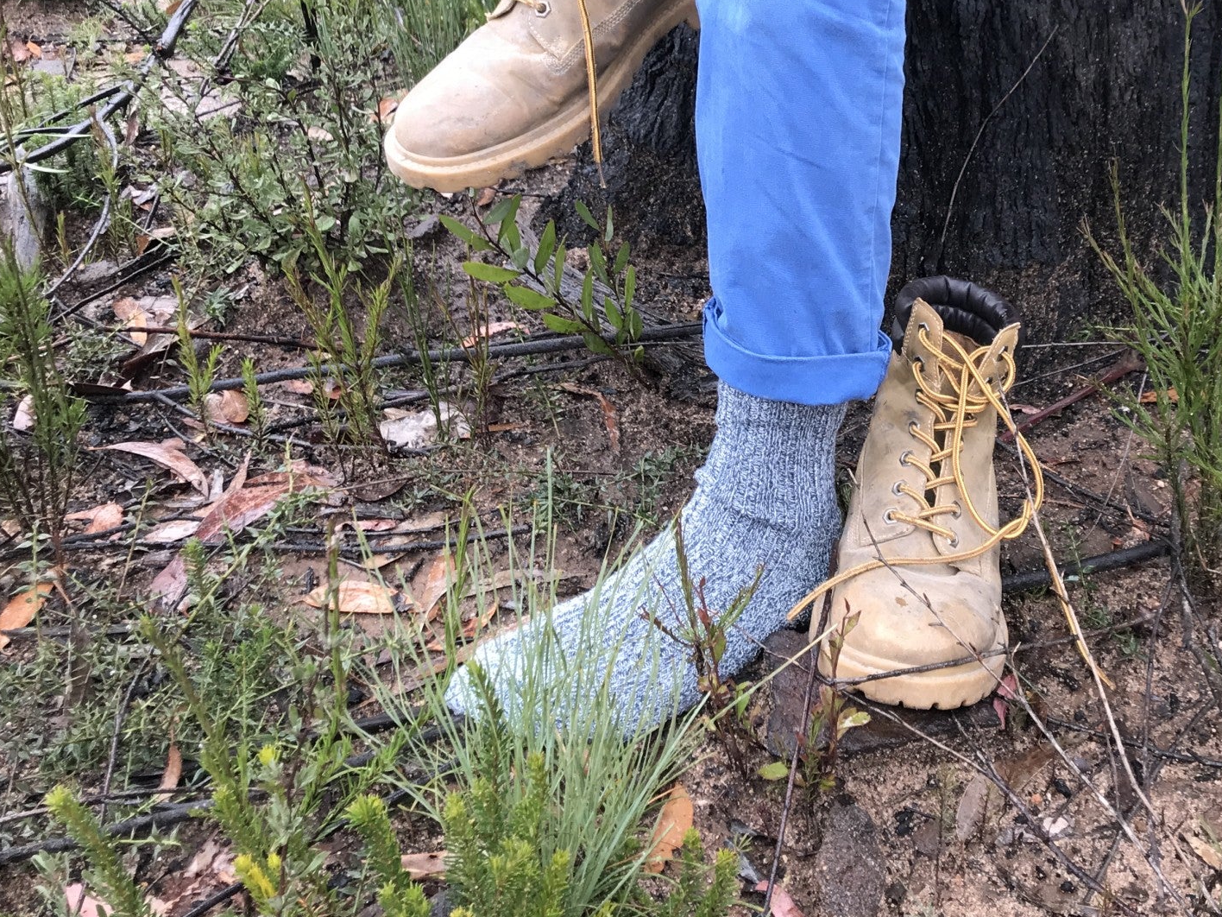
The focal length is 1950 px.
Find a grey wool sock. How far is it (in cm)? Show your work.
Position in the image: (726, 553)
Edges: (468, 716), (843, 411)
Size in pixels = √((843 − 468)² + (716 − 411)²) = 483 px
True size ≈ 30.5 cm
Depth = focal length × true size ÷ size in pixels = 1950 × 30.5 ÷ 483 = 123.1 cm
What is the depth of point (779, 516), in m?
1.24
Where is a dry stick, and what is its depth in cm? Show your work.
Position in the image: (396, 361)
Edges: (89, 398), (699, 328)
Size in pixels = √((699 − 89)² + (398 − 328)²) = 614 px
True size ≈ 47.6 cm
Depth = focal length × true size ÷ size in pixels = 1950 × 47.6 ÷ 614 = 151.2 cm
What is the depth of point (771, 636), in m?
1.26
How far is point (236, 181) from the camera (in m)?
1.55
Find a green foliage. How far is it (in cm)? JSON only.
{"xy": [1215, 357], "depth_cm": 122.8}
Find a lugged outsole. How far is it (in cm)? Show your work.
Position in the image: (547, 134)
Edges: (413, 187), (696, 25)
Size in pixels = √((696 − 413)² + (187 − 25)²) = 326 px
True size ≈ 22.3 cm
Depth = focal length × true size ÷ size in pixels = 1950 × 22.3 ÷ 326 = 133.4 cm
